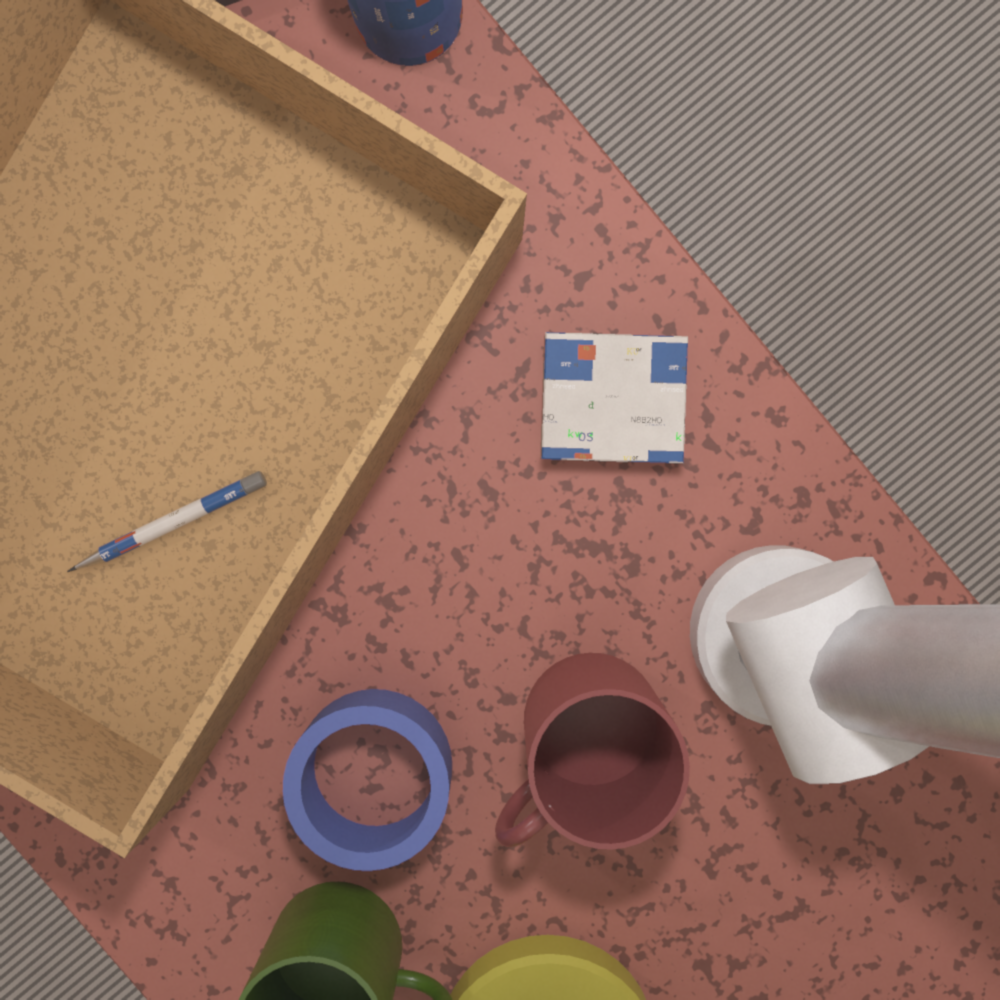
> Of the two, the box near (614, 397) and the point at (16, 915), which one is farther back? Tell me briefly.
That would be the point at (16, 915).
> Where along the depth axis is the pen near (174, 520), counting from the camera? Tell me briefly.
That's 68.0 cm.
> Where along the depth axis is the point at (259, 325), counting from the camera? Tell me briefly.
68.6 cm from the camera.
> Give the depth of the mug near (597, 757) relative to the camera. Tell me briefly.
The mug near (597, 757) sits about 69.5 cm away.
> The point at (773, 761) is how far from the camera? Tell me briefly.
Close to 69.9 cm.
